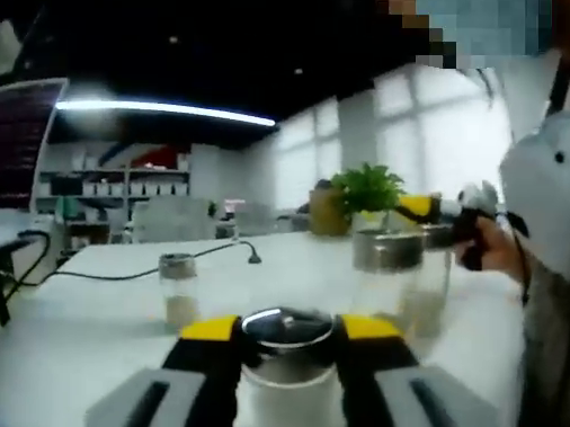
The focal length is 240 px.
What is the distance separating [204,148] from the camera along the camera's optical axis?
523.4cm

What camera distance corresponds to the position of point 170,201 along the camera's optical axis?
4.920 feet

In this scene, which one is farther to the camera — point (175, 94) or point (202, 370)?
point (175, 94)

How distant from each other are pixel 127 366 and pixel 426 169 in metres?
2.84

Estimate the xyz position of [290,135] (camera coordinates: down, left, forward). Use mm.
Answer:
(-1503, -95, 4373)

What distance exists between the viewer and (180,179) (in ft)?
16.03

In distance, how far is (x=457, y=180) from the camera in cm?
197.2

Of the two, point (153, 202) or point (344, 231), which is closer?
point (344, 231)

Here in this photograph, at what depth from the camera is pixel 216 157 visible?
5391 millimetres

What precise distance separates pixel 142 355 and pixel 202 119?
5063mm

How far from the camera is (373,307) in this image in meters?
0.14

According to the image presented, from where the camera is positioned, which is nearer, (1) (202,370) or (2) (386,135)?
(1) (202,370)

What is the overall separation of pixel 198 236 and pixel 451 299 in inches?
59.91

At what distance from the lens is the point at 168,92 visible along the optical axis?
294.3 centimetres

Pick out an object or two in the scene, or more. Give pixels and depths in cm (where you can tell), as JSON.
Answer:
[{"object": "seasoning bottle", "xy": [285, 380], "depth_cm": 8.2}, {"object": "potted plant", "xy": [365, 190], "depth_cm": 103.0}, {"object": "small jar", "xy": [179, 288], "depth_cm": 23.3}, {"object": "larger clear jar", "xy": [401, 276]}, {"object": "white tabletop", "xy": [82, 334]}, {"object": "black cable", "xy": [117, 277]}]

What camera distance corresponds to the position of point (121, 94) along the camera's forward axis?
8.413 ft

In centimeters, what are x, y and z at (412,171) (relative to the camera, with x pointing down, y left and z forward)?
(-48.9, -150.0, 243.6)

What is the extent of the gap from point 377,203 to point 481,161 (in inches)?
69.63
